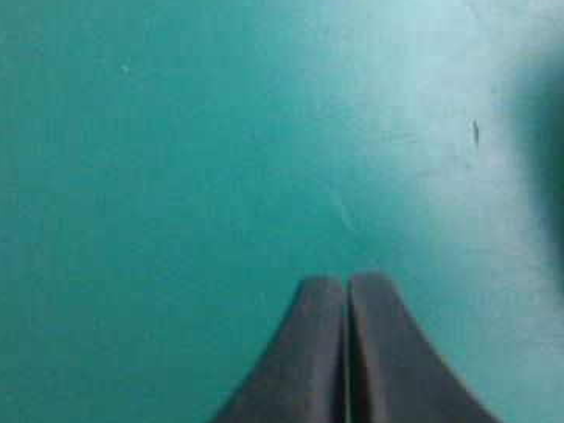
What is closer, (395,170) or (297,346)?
(297,346)

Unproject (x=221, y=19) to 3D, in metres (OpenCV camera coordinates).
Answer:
(-0.022, -0.069, 0.275)

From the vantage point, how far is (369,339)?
96 mm

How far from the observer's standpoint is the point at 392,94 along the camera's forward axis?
26.7 cm

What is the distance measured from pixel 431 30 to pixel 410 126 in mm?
35

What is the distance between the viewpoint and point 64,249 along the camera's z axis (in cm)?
28.6

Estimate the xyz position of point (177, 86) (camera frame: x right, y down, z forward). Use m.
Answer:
(-0.038, -0.045, 0.278)

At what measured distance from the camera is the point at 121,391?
28.5 cm

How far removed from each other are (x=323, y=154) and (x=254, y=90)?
0.112ft

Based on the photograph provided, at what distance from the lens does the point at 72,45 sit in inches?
11.14

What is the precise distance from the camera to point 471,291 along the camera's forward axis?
0.874 feet

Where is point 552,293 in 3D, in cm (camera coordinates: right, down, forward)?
(9.2, 2.8, 26.3)

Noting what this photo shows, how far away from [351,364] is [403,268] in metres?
0.169

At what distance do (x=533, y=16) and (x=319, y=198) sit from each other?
0.099m

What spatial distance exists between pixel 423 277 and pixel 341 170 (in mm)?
47

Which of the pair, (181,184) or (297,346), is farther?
(181,184)

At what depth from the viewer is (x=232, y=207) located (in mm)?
277

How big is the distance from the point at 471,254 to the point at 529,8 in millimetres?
89

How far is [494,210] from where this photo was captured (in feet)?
0.866

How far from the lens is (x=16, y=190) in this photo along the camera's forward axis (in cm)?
28.8

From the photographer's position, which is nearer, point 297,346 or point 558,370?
point 297,346
